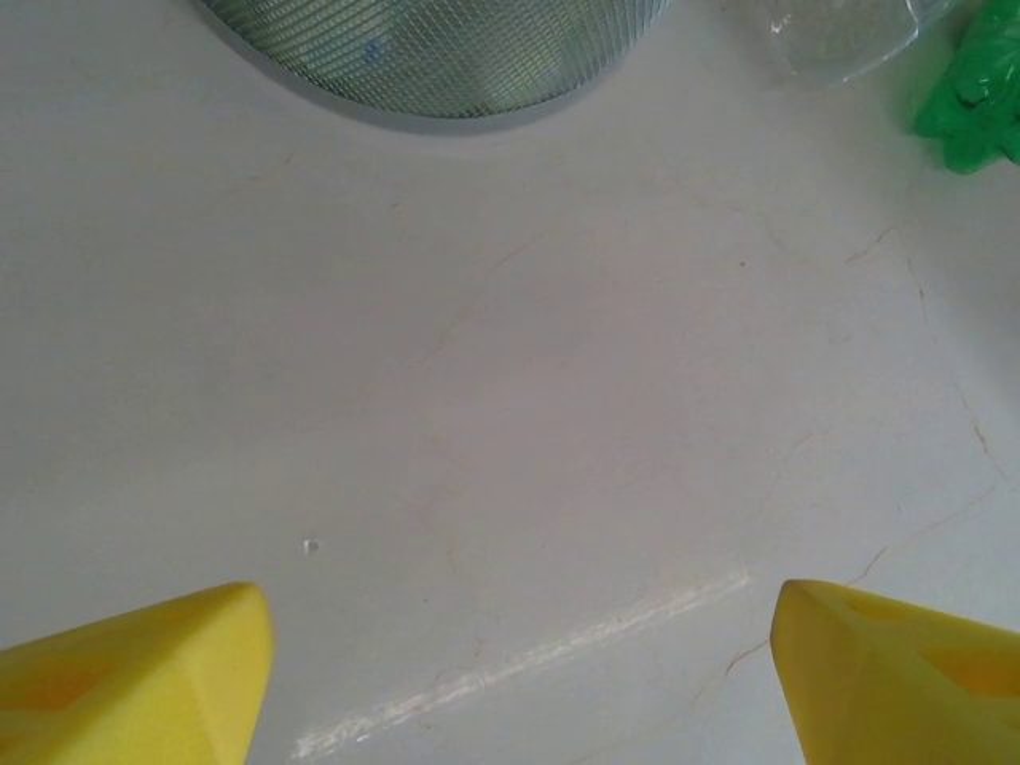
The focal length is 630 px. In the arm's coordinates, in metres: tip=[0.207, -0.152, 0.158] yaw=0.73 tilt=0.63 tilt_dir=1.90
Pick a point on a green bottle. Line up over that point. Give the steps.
Green bottle: pixel (972, 96)
Going straight down, the gripper lands at: (415, 525)
Offset right in the image ≈ 0.235 m
Offset up in the image ≈ 0.177 m
Image right, in the arm's axes = (cos(yaw), sin(yaw)) = (cos(0.73), sin(0.73)) = (0.745, 0.667)
Image up, in the arm's axes = (-sin(yaw), cos(yaw)) = (-0.667, 0.745)
Move = offset right × image right + offset up × image up = 0.235 × (0.745, 0.667) + 0.177 × (-0.667, 0.745) = (0.057, 0.289) m
New position = tip + move = (0.207, -0.152) + (0.057, 0.289) = (0.264, 0.137) m
Distance to move = √(0.057² + 0.289²) = 0.295 m
Already lined up (within 0.02 m)? 0.295 ≥ 0.02, so no
